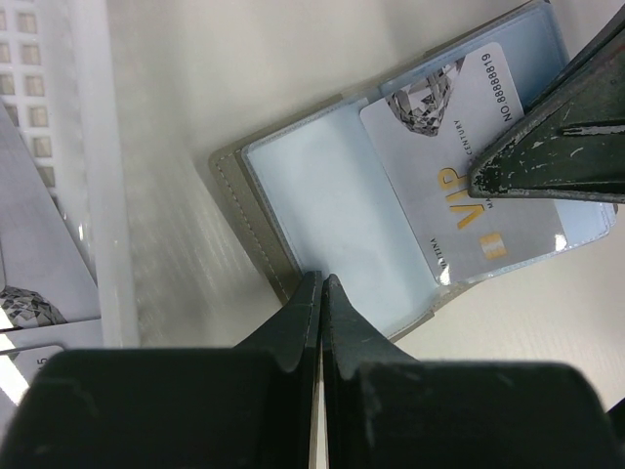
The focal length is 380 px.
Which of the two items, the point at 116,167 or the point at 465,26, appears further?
the point at 465,26

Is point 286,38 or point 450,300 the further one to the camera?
point 450,300

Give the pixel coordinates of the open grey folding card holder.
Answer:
(312, 195)

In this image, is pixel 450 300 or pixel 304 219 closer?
pixel 304 219

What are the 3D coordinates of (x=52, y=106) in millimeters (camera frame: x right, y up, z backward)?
(-86, 41, -121)

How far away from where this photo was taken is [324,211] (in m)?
0.151

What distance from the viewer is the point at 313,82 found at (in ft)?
0.496

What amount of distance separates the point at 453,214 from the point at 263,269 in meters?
0.081

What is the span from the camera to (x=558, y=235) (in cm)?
15.2

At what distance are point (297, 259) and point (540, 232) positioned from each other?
99mm

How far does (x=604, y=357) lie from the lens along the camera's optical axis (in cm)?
21.3

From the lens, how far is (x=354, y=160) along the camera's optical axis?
0.153 meters

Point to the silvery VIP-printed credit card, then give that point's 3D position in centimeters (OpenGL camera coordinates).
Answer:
[430,161], at (4.5, 2.9, -15.2)

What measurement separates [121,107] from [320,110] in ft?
0.235

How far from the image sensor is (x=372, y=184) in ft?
0.511

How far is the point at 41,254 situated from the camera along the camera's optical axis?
120 mm

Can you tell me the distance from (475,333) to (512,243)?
0.169 ft

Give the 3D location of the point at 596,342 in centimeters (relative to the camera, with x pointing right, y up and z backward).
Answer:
(15.5, -6.0, -21.0)

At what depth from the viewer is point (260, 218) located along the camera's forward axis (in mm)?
145
